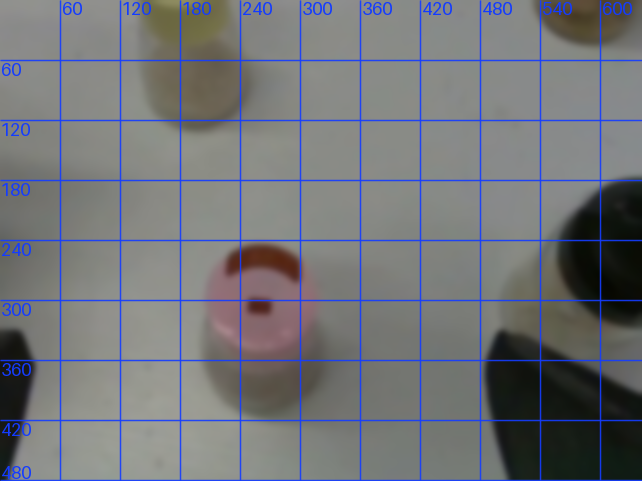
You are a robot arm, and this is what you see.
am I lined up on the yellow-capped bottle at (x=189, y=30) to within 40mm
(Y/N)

N

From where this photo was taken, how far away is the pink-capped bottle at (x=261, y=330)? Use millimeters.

around 306mm

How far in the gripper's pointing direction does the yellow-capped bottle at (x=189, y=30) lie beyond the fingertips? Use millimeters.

around 244mm

